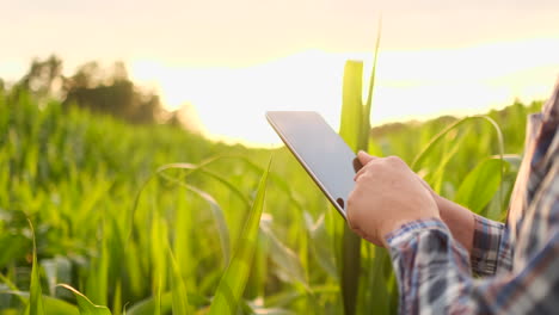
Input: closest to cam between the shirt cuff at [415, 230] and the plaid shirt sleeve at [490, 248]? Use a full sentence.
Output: In the comparison between the shirt cuff at [415, 230] and the plaid shirt sleeve at [490, 248], the closer to the camera is the shirt cuff.
